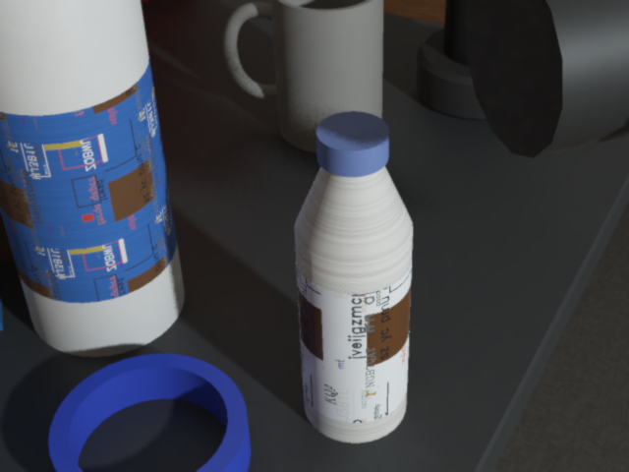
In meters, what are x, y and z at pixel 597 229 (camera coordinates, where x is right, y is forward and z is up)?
(0.175, 0.627, 0.004)

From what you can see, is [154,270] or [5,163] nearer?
[5,163]

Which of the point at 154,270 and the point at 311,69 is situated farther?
the point at 311,69

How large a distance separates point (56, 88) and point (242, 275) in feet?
0.627

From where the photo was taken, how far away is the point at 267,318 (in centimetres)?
57.4

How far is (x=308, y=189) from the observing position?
66.9cm

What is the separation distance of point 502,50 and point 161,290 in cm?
27.2

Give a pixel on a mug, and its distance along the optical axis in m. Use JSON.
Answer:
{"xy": [314, 61], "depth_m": 0.656}

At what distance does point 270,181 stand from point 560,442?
3.622ft

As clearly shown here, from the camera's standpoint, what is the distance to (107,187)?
49.0 centimetres

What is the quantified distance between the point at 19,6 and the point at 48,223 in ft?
0.381

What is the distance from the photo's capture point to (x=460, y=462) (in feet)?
1.612

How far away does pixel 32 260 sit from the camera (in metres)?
0.519

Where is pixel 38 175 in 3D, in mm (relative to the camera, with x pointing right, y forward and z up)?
(-130, 479, 29)

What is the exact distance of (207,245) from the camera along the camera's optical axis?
627mm

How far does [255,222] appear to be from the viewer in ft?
2.109

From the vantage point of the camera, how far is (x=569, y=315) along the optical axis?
602 mm

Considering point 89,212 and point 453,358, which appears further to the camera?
point 453,358
